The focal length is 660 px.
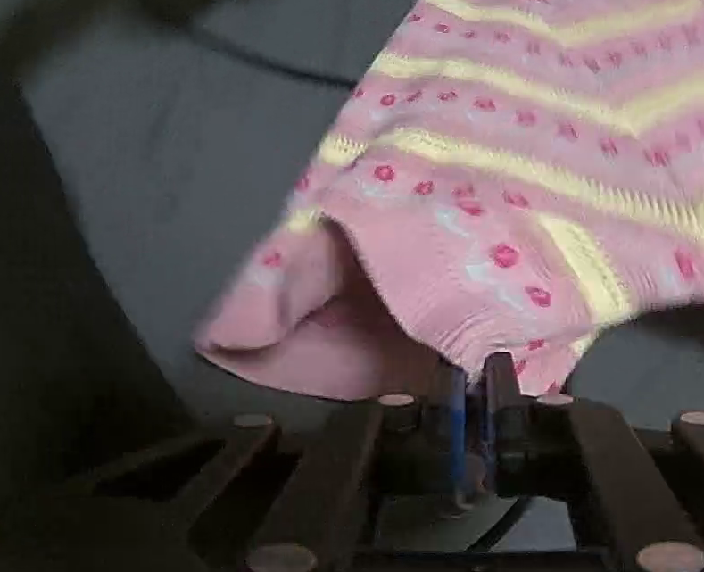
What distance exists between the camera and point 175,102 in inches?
11.62

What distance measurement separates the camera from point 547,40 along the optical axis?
0.275 m

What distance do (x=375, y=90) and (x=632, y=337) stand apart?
14.1 centimetres

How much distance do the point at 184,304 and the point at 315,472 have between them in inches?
6.79

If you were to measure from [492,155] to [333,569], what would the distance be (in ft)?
0.635

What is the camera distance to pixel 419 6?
290 mm

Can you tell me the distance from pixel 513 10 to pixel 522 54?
0.036 metres

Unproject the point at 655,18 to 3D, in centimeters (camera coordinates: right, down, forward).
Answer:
(14.3, -12.9, 28.2)

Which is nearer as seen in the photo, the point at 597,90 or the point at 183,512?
the point at 183,512

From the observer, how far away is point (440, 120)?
0.243 meters

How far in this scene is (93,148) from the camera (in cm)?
28.9

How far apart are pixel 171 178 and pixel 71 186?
0.050 metres

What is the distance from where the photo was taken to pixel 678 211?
0.226 m

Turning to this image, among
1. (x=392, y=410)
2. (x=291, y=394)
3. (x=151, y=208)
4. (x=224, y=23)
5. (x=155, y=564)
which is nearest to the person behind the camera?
(x=155, y=564)

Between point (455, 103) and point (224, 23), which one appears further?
point (224, 23)

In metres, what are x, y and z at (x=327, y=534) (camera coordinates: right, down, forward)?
(-0.003, 0.025, 0.066)

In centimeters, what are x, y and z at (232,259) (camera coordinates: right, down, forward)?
(-4.5, -0.9, 25.0)

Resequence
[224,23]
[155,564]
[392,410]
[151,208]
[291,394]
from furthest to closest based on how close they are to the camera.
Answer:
[224,23]
[151,208]
[291,394]
[392,410]
[155,564]

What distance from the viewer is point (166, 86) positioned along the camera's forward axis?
11.85 inches

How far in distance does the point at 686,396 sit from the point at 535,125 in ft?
0.376

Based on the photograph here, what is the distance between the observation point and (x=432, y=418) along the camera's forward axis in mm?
106

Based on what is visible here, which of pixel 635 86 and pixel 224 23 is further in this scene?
pixel 224 23

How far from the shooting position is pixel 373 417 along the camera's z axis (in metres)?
0.100
